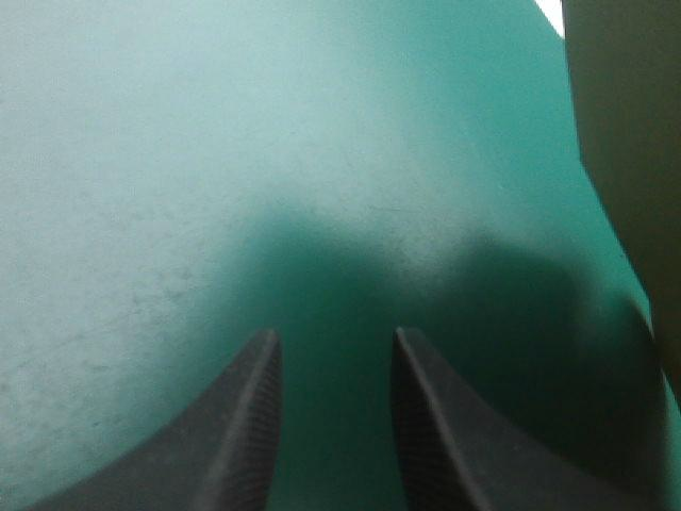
Does the point at (70, 274) appear deeper in the image than the point at (114, 465)?
yes
If I'm looking through this camera, how far away is the point at (48, 416)? In mm, please.
The z-distance from the camera to the point at (48, 416) is 236 millimeters.
camera to the point at (64, 351) distance pls
In mm, please.
In camera coordinates, the point at (64, 351) has a depth of 250 millimeters.
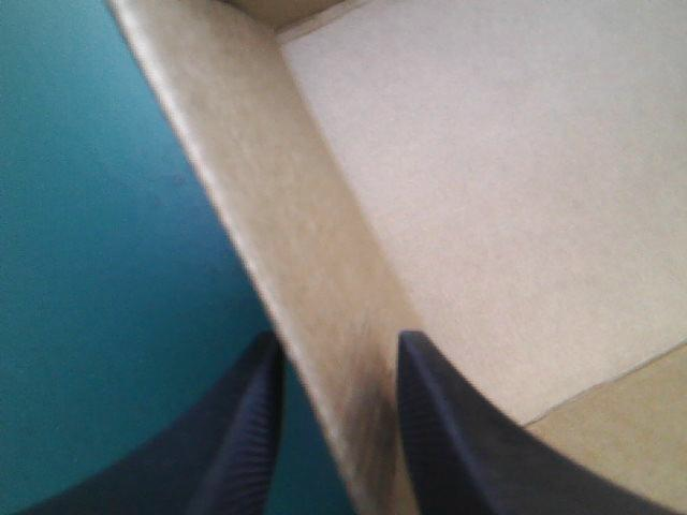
Does the point at (201, 433) appear deeper in the image than the point at (429, 225)?
no
If I'm looking through this camera, how far away is the point at (242, 376)? In mm, please.
The z-distance from the camera to the point at (242, 376) is 94 millimeters.
camera to the point at (106, 82) distance pls
In mm, please.
In camera coordinates, the point at (106, 82) has a depth of 195 millimeters.
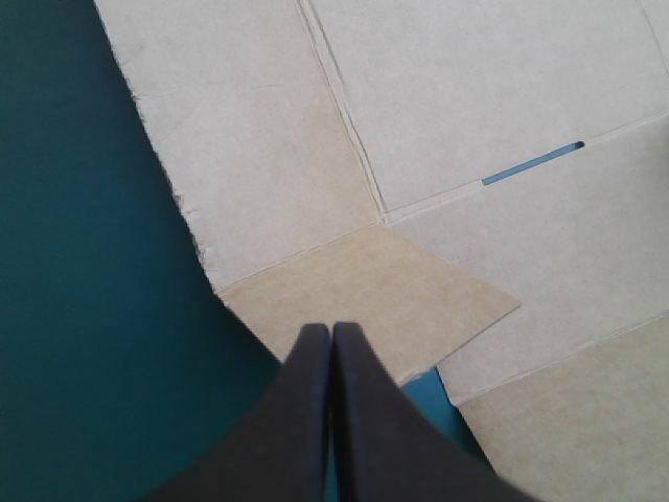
If I'm looking through this camera, how far away is the point at (198, 334)? In mm, please.
The z-distance from the camera to the point at (198, 334) is 250 millimeters.
camera to the point at (160, 235) distance pls
In mm, please.
In camera coordinates, the point at (160, 235) has a depth of 251 millimeters.
